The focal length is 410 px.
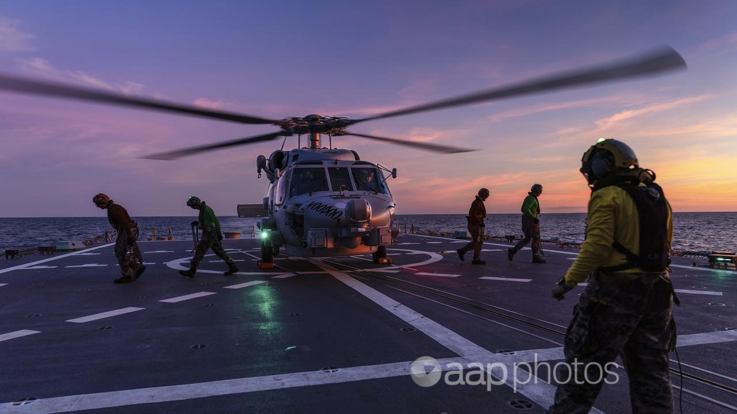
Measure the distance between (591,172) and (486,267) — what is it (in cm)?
841

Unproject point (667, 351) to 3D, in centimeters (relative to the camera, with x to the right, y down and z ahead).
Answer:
(179, 87, 243)

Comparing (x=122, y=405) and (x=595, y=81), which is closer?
(x=122, y=405)

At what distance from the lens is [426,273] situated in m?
9.86

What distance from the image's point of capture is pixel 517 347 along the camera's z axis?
4.26 m

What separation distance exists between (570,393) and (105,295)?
793cm

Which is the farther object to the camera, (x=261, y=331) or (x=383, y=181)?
(x=383, y=181)

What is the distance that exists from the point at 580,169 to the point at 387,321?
10.9 feet

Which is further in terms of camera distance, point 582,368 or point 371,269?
point 371,269

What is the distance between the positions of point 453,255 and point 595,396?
11581mm

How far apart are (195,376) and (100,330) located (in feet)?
7.86

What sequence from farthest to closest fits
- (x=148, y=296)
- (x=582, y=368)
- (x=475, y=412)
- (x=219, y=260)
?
(x=219, y=260) > (x=148, y=296) > (x=475, y=412) > (x=582, y=368)

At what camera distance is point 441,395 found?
3.15 meters

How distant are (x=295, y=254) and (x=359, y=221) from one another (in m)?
1.97

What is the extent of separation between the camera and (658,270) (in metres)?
2.42

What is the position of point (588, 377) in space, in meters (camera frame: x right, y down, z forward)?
(1.31, 1.01, 2.41)

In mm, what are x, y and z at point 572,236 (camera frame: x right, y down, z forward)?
(33837, 4916, 67250)

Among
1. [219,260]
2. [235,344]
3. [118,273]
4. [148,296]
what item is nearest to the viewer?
[235,344]

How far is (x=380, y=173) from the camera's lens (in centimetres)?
1095

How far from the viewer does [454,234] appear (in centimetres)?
2208

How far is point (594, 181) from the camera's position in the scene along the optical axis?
9.22 feet

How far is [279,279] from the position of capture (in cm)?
927

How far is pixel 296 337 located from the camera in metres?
4.73
